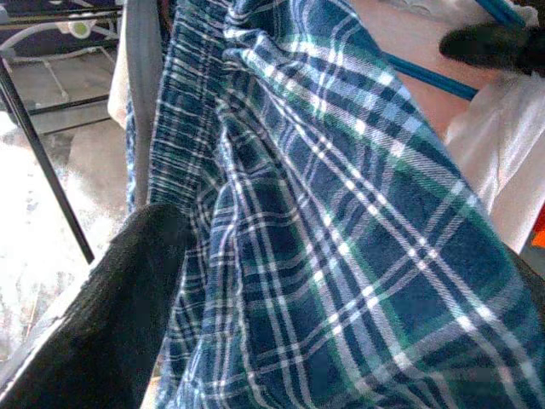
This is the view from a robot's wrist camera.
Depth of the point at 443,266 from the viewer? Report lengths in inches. It's about 2.6 inches away.
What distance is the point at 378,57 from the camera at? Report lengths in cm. It's 8.5 centimetres away.
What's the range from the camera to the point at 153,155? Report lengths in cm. The depth is 15.2 centimetres.
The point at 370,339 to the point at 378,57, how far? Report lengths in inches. Around 2.6 inches, point to point.
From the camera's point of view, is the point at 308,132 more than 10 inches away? No
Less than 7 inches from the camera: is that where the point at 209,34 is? Yes
